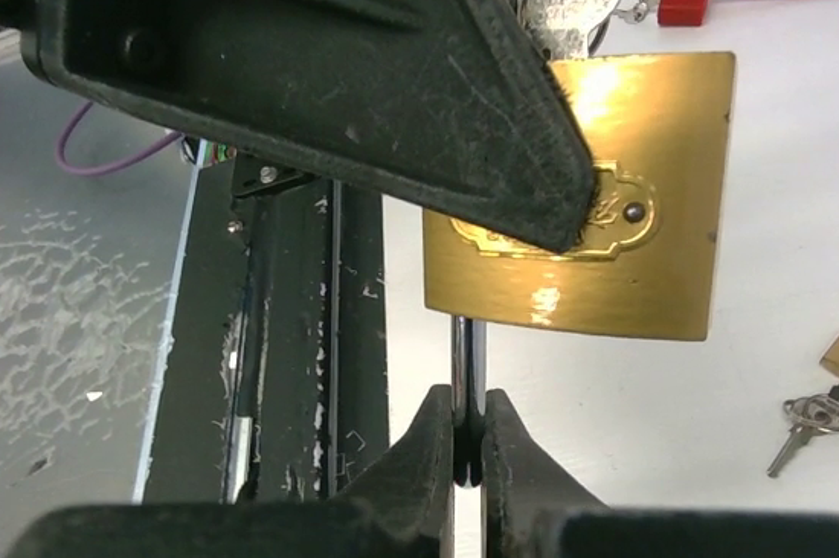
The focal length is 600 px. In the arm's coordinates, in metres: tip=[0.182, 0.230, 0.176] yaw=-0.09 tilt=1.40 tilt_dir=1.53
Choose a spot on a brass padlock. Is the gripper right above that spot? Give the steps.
Brass padlock: at (653, 112)
Going straight down, the gripper lands at: (570, 532)
Error right in the picture ≈ 0.047 m
Error up in the picture ≈ 0.006 m
Picture right, in the arm's axes = (cos(yaw), sin(yaw)) = (cos(-0.09), sin(-0.09)) = (0.996, -0.090)
Picture up, in the arm's axes = (-sin(yaw), cos(yaw)) = (0.090, 0.996)
Move = error right * picture right + error up * picture up = 0.047 * (0.996, -0.090) + 0.006 * (0.090, 0.996) = (0.047, 0.002) m
New position = tip + move = (0.182, 0.230) + (0.047, 0.002) = (0.229, 0.232) m
Length of the move = sqrt(0.047^2 + 0.002^2) = 0.047 m
Lined up (within 0.02 m)? 0.047 >= 0.02, so no
